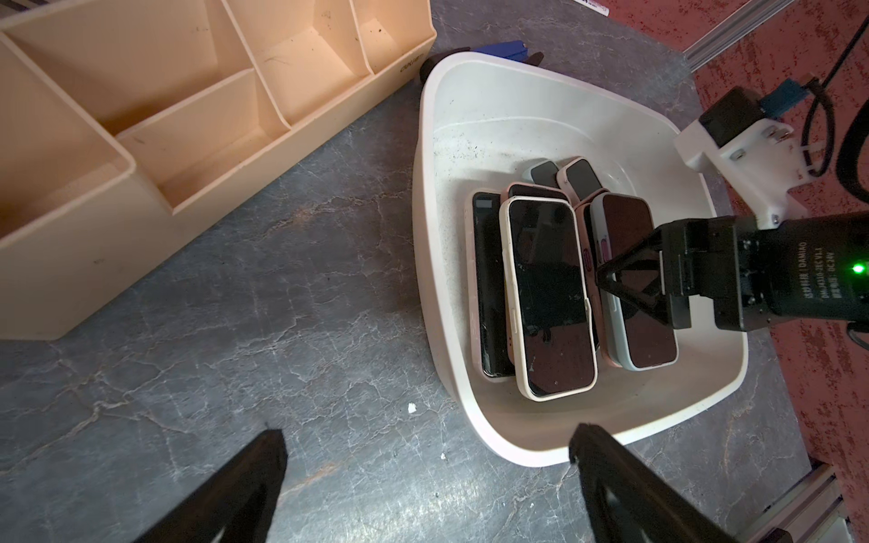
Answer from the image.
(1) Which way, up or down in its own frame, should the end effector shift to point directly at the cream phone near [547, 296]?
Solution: It's down.
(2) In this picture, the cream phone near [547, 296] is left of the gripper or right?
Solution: It's right for the cream phone near [547, 296].
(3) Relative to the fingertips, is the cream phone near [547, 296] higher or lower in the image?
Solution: The cream phone near [547, 296] is higher in the image.
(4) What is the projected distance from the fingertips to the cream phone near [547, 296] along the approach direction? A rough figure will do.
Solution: Something like 15 centimetres.
